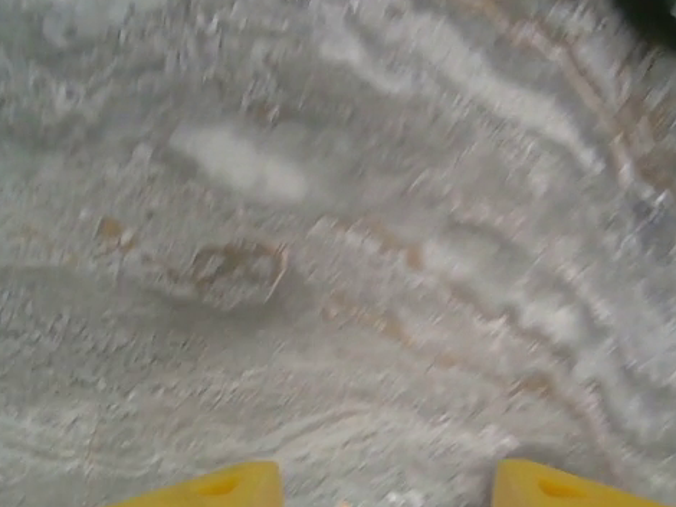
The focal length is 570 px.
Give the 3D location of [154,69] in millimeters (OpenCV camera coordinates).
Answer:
(-44, -44, 139)

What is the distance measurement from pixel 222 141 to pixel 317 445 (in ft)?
0.261

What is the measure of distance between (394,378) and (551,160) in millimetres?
77

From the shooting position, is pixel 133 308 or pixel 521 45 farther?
pixel 521 45

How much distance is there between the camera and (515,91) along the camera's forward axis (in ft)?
0.523

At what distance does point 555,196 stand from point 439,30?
5.7 centimetres

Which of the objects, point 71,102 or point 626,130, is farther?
point 626,130

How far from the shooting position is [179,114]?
0.140 m

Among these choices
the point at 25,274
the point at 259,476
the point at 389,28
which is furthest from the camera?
the point at 389,28

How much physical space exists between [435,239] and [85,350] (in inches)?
3.57

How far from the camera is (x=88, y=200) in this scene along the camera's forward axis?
0.440 feet

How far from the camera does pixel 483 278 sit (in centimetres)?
15.4

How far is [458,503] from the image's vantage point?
0.489ft

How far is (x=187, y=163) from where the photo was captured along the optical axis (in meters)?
0.139

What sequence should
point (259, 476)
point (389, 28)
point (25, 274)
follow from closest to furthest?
point (259, 476) → point (25, 274) → point (389, 28)

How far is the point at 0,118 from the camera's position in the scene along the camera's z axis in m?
0.131

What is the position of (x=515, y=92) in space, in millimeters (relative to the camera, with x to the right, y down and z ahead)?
(51, -46, 160)

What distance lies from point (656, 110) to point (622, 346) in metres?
0.073

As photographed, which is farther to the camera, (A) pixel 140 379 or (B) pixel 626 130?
(B) pixel 626 130

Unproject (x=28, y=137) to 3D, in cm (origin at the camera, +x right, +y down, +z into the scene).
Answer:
(-7.0, -2.6, 13.2)

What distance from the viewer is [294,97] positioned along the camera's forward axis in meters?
0.146

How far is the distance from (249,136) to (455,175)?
56 millimetres

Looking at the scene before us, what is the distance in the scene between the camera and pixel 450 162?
6.07 inches
